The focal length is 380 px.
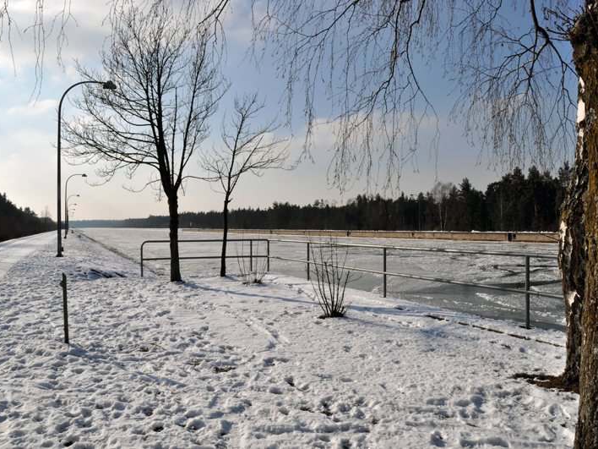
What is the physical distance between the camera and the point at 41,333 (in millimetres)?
5453

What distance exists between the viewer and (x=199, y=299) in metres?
8.02

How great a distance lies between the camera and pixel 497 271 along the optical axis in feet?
49.7

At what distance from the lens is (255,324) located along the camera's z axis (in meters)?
5.92

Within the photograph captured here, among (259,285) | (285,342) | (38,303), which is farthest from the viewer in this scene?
(259,285)

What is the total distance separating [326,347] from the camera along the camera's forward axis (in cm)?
481

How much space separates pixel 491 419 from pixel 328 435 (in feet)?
4.34

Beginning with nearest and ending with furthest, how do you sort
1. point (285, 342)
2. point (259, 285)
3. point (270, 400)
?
point (270, 400), point (285, 342), point (259, 285)

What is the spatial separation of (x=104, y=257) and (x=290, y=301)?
15075mm

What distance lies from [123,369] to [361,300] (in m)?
4.68

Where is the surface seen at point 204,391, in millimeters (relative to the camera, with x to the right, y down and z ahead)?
(-869, 1548, 3529)

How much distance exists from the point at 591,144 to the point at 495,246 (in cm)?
2940

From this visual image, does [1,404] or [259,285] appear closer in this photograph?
[1,404]

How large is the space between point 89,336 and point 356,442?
423 centimetres

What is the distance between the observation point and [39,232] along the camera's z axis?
2980 inches

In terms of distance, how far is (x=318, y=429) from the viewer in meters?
2.85

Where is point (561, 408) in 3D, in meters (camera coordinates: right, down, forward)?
(2.16, 1.52, 3.09)

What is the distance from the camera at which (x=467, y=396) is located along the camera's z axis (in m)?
3.37

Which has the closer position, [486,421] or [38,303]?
[486,421]

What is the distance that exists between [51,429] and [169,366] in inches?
55.3

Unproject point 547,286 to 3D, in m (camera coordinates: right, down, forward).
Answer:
(7.54, 1.87, 11.40)

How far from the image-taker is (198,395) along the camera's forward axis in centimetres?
345

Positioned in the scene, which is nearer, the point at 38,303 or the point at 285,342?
the point at 285,342
